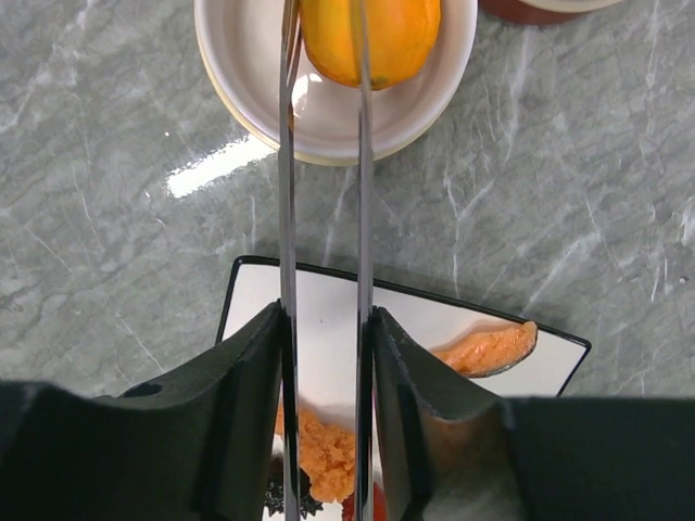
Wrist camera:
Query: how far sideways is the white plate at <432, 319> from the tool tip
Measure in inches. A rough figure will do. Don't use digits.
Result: Two inches to the right.
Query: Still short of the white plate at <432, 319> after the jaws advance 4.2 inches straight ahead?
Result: No.
